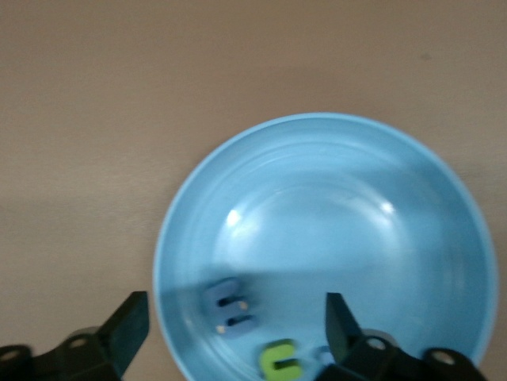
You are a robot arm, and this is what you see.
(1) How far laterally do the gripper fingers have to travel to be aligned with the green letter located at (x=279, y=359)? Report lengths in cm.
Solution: 2.5 cm to the right
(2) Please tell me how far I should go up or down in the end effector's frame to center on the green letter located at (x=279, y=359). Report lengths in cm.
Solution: 4.8 cm down
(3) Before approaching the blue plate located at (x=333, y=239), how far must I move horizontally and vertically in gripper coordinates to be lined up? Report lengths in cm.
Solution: 6.1 cm to the right and 2.9 cm up
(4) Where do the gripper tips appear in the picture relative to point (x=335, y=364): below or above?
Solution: above
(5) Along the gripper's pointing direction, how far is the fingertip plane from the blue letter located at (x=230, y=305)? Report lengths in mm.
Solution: 32 mm
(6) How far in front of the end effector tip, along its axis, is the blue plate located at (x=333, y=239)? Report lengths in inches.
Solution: 1.6 in
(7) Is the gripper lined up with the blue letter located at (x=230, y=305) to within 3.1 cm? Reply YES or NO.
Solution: YES
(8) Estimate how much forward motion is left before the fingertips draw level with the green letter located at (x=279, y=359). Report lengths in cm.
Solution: 2.9 cm
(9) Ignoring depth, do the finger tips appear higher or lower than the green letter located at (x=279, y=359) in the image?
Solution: higher
